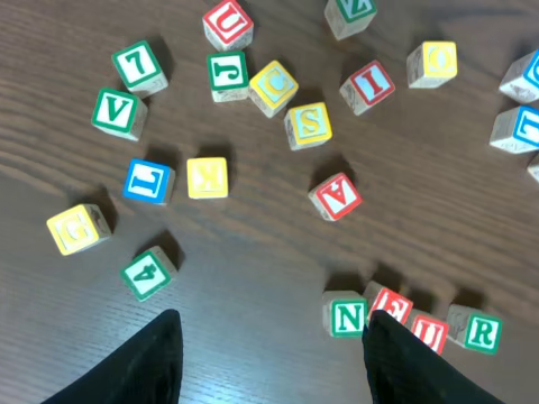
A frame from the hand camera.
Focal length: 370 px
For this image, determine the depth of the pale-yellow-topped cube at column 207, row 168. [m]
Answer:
0.283 m
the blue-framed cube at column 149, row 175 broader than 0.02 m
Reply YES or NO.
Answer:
YES
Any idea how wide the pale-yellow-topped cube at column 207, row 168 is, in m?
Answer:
0.030 m
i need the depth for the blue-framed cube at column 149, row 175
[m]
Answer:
0.279 m
